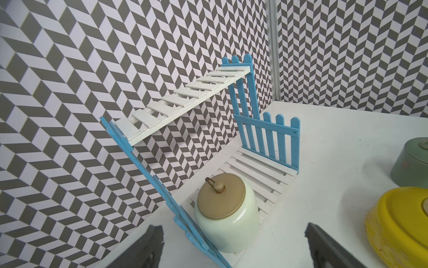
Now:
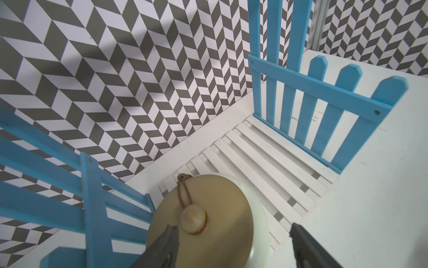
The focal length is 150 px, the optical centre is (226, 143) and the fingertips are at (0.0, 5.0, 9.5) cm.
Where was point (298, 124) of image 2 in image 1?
[268, 146]
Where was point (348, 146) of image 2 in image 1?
[293, 153]
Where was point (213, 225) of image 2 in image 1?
[225, 189]
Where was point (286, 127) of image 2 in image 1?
[263, 150]
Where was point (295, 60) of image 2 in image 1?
[256, 114]
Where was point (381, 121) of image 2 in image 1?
[298, 135]
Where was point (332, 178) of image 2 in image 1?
[293, 173]
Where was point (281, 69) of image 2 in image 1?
[251, 119]
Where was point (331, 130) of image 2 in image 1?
[284, 146]
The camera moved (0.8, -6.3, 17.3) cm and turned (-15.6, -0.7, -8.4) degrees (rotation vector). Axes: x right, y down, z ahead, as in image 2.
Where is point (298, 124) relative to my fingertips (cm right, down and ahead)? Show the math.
Same point in image 1: (268, 146)
Lens distortion: small
With the camera's turn undone = (268, 146) rotated by (15.6, 0.7, 8.4) degrees = (273, 111)
Parallax in x = 273 - 298 = -25 px
Pixels from centre = 273 - 226 = 47 px
Depth = (focal length × move right - pixels from centre × move ahead) / parallax = (150 × 0.8 - 47 × 17.3) / (-25) = (120 - 813.1) / (-25) = -693.1 / (-25) = 27.7 cm
Right of the camera = (x - centre x) × depth / focal length = (298 - 226) × 27.7 / 150 = 13.3 cm
Down from the camera = (y - centre y) × depth / focal length = (124 - 143) × 27.7 / 150 = -3.5 cm
Offset = (right, down, depth) - fingertips = (13.3, -3.5, 27.7) - (0.0, 5.0, 9.5) = (13.3, -8.5, 18.2) cm
Between the fingers? no
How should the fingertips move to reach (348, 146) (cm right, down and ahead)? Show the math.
Same point in image 1: (293, 153)
Lens distortion: small
With the camera's turn undone = (293, 153) rotated by (15.6, 0.7, 8.4) degrees = (297, 122)
Parallax in x = 297 - 348 = -51 px
Pixels from centre = 297 - 226 = 71 px
Depth = (focal length × move right - pixels from centre × move ahead) / parallax = (150 × 0.8 - 71 × 17.3) / (-51) = (120 - 1228.3) / (-51) = -1108.3 / (-51) = 21.7 cm
Right of the camera ≈ 17.4 cm
Down from the camera ≈ 0.3 cm
Offset = (right, down, depth) - fingertips = (17.4, 0.3, 21.7) - (0.0, 5.0, 9.5) = (17.4, -4.7, 12.2) cm
Between the fingers? no
